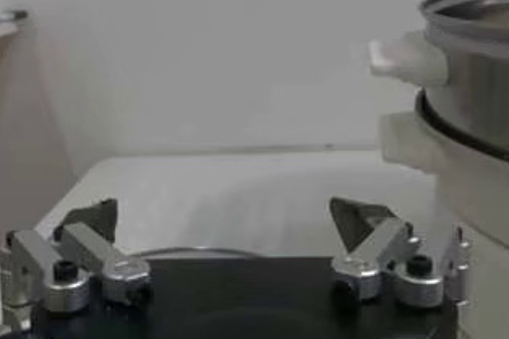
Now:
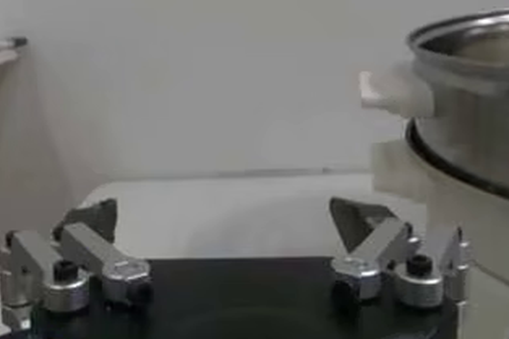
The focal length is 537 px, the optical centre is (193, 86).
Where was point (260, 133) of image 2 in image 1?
[263, 109]
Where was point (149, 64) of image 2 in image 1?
[151, 38]
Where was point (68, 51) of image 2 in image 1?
[69, 24]
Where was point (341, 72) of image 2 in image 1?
[346, 47]
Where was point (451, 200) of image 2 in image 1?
[462, 169]
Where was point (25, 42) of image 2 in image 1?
[25, 16]
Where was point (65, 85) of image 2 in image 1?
[66, 59]
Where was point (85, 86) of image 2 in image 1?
[86, 61]
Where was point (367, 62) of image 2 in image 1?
[373, 37]
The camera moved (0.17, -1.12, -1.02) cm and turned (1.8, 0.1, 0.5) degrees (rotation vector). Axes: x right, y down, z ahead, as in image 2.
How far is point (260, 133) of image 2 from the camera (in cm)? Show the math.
Match in image 1: (263, 109)
Lens distortion: small
With the camera's turn undone = (263, 109) rotated by (-1.8, -0.1, -0.5) degrees = (262, 125)
Parallax in y = 125 - 133 = -8 px, too small to triangulate
Estimated depth: about 73.6 cm
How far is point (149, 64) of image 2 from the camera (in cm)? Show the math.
Match in image 1: (151, 38)
Lens distortion: small
With the camera's turn undone = (151, 38) rotated by (-1.8, -0.1, -0.5) degrees = (150, 55)
Parallax in y = 55 - 64 = -9 px, too small to triangulate
Estimated depth: about 74.2 cm
